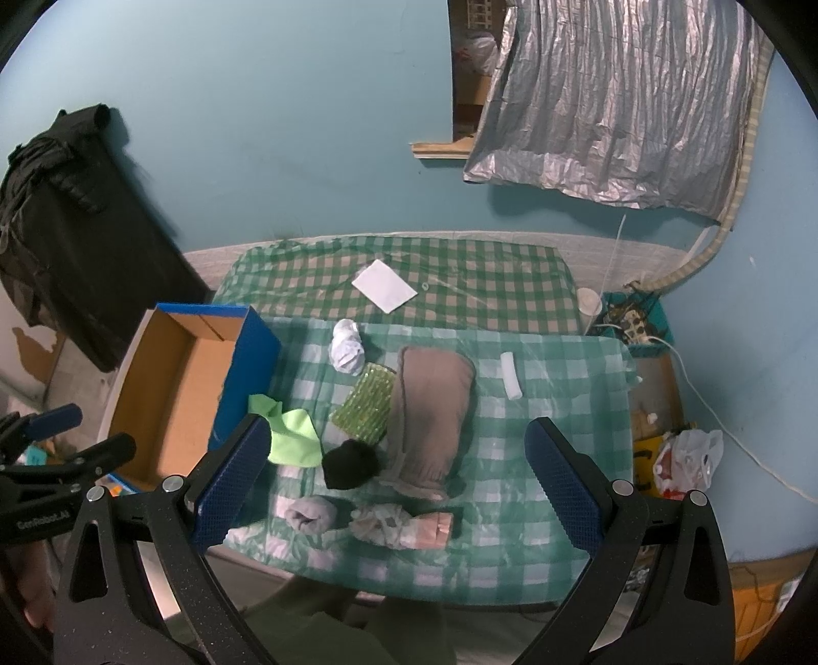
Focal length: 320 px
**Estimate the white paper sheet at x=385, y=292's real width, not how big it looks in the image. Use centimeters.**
around 11.9 centimeters

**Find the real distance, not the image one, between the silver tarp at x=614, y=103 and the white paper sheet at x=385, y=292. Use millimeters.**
around 833 millimeters

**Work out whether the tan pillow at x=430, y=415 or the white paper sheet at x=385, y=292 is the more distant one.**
the white paper sheet

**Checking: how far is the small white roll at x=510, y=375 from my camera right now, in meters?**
around 0.422 meters

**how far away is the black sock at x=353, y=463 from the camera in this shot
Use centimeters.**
around 35.7 centimeters

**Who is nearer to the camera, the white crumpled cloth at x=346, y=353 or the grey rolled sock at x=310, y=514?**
the grey rolled sock

